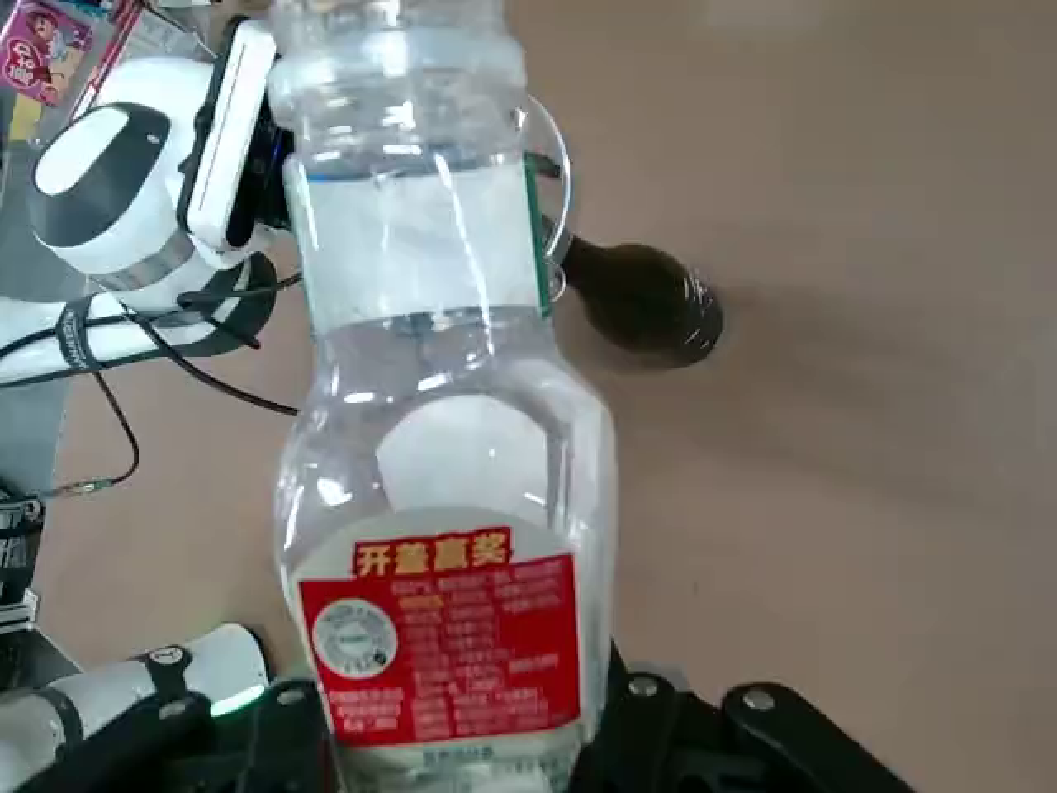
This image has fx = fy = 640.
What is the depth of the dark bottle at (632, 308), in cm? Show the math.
True span ≈ 8.0 cm
Edges: (613, 341), (666, 254)
Span in pixels = sqrt((666 - 613)^2 + (341 - 254)^2) = 102 px
Distance = focal length * true span / span in pixels = 640 * 8.0 / 102 = 50.2 cm
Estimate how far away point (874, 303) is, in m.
0.54
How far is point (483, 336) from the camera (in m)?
0.10
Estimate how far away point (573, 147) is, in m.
0.70
